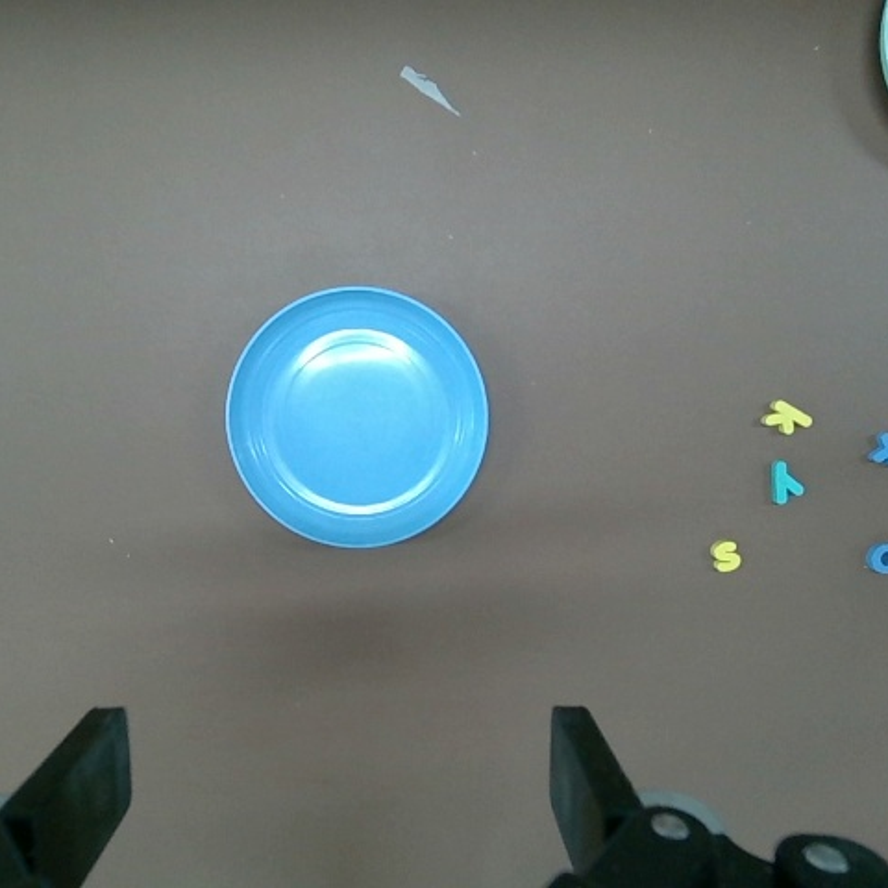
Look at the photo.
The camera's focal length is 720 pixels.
How wide is the blue plate at [357, 402] from the gripper's point of view?
19.8cm
